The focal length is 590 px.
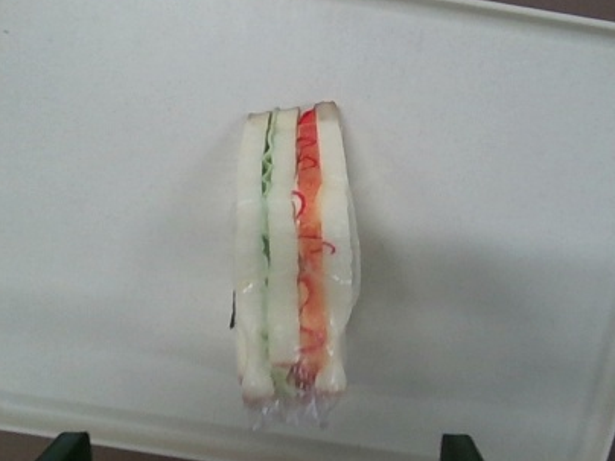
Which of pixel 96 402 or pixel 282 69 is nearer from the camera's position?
pixel 282 69

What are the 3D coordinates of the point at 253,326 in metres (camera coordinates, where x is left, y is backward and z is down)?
(0.021, -0.233, 0.038)

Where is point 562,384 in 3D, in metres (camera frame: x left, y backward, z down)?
(-0.143, -0.324, 0.086)

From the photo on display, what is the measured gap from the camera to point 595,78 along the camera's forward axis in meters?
0.292

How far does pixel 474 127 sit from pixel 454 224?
5.1 cm

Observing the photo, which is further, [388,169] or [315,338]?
[388,169]

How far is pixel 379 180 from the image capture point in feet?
1.007

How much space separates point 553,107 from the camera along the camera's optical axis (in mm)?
296

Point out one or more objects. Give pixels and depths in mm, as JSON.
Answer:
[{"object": "cream-white tray", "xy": [54, 110], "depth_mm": 308}, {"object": "sandwich", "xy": [291, 251], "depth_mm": 249}]

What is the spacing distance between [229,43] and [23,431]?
0.803ft

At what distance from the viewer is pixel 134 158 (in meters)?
0.311

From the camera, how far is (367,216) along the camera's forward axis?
31.1 cm

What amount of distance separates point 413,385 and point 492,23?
19.5 centimetres

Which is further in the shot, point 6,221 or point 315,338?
point 6,221

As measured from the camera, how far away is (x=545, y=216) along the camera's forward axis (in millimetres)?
306

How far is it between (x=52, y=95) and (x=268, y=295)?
16.5 centimetres

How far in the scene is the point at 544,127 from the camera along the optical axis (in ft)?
0.977

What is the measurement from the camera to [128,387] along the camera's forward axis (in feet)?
1.103
